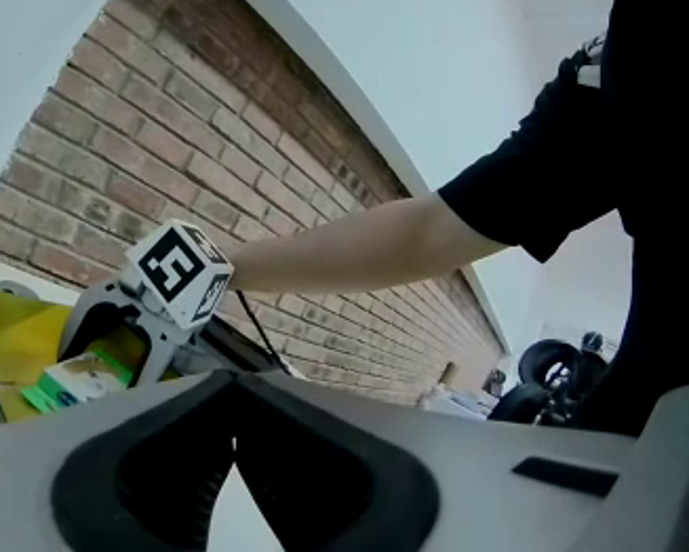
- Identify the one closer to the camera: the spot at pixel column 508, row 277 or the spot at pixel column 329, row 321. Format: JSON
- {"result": "spot at pixel column 329, row 321"}
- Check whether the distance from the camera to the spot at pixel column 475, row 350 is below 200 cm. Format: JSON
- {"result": false}
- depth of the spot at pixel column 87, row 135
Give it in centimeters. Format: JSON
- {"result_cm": 38.0}
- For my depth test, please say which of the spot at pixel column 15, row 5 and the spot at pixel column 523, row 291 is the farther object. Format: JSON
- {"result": "spot at pixel column 523, row 291"}
